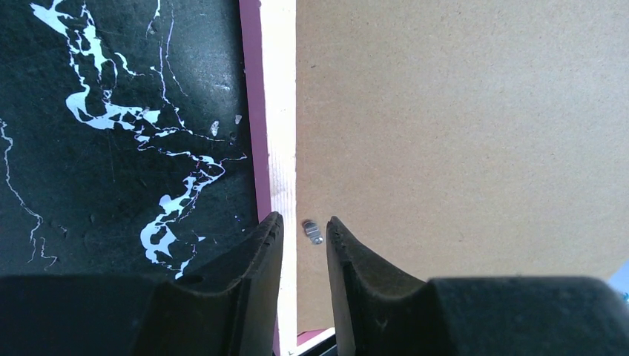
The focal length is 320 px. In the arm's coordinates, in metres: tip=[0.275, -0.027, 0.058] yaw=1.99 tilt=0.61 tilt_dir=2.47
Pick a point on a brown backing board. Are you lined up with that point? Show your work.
Brown backing board: pixel (463, 107)
Spot straight below the gripper: (275, 188)
Error right in the picture ~ 0.117 m
Error up in the picture ~ 0.027 m
Picture right, in the arm's axes = (cos(yaw), sin(yaw)) = (cos(1.99), sin(1.99)) = (-0.407, 0.913)
Picture up, in the arm's axes = (-sin(yaw), cos(yaw)) = (-0.913, -0.407)
Move = error right * picture right + error up * picture up = 0.117 * (-0.407, 0.913) + 0.027 * (-0.913, -0.407) = (-0.072, 0.096) m
Target = tip + move = (0.275, -0.027) + (-0.072, 0.096) = (0.203, 0.069) m
Distance to move = sqrt((-0.072)**2 + 0.096**2) = 0.120 m
Lined up (within 0.02 m)? 0.120 >= 0.02, so no
